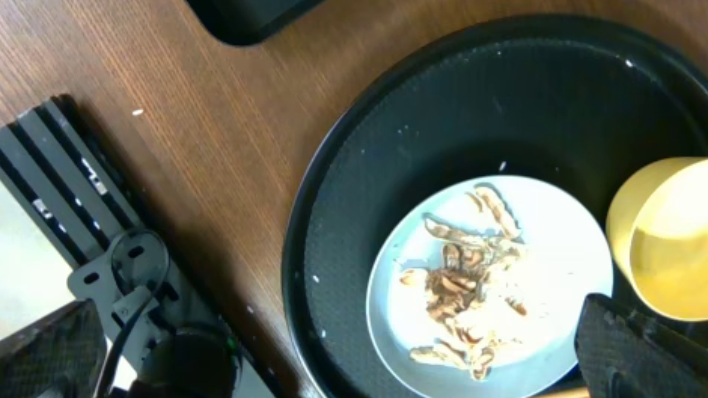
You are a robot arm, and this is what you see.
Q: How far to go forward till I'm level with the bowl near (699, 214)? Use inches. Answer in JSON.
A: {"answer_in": 9.4}
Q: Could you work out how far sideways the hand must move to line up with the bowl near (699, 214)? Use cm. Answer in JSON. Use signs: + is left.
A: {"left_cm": -27.0}
